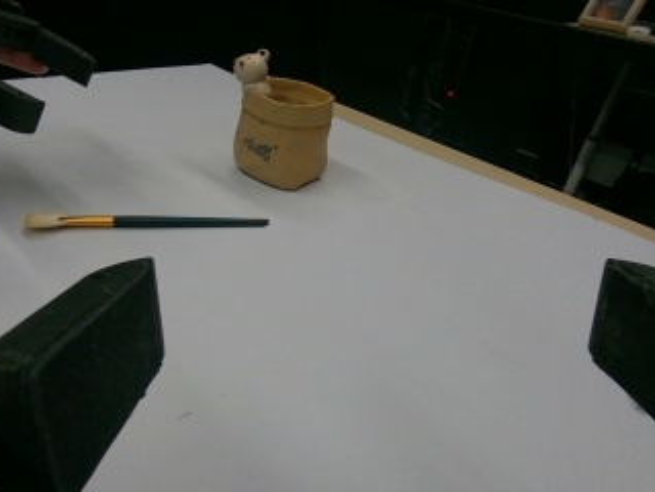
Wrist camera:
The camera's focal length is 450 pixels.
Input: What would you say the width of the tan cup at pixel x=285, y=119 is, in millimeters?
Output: Roughly 78 mm
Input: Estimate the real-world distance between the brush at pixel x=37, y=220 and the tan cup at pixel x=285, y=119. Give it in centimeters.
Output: Roughly 18.9 cm
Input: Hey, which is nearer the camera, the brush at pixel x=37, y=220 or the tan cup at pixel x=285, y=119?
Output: The brush
